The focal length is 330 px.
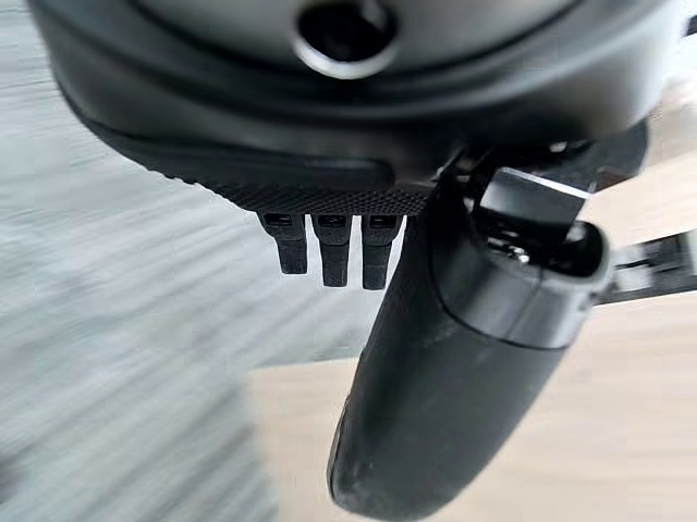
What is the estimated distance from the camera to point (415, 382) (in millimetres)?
64

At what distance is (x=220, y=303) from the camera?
690mm

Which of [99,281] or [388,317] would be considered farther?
[99,281]

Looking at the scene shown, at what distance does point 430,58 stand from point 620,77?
25 mm

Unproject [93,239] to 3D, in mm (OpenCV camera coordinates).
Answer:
(-458, -58, 558)

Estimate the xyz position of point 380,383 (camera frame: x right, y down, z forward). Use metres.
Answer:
(0.004, 0.023, 0.070)

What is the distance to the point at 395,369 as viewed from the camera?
66mm

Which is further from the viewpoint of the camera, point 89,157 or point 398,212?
point 89,157

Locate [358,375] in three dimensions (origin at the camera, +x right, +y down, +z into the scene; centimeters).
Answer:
(-0.1, 2.5, 8.0)

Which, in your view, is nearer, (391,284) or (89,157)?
(391,284)

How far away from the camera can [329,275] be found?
20.4cm

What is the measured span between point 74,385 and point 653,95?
699mm

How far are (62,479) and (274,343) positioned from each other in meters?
0.397

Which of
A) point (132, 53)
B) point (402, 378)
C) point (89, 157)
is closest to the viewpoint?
point (132, 53)

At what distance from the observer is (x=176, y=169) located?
6.0cm

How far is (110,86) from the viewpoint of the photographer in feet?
0.154

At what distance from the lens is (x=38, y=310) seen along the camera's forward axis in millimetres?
494

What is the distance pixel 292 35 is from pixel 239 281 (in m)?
0.739

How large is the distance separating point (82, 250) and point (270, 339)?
1.245 ft

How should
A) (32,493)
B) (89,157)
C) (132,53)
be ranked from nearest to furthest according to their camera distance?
1. (132,53)
2. (32,493)
3. (89,157)

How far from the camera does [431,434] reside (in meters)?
0.067

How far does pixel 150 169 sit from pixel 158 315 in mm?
645

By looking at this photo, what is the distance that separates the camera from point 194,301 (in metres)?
0.653
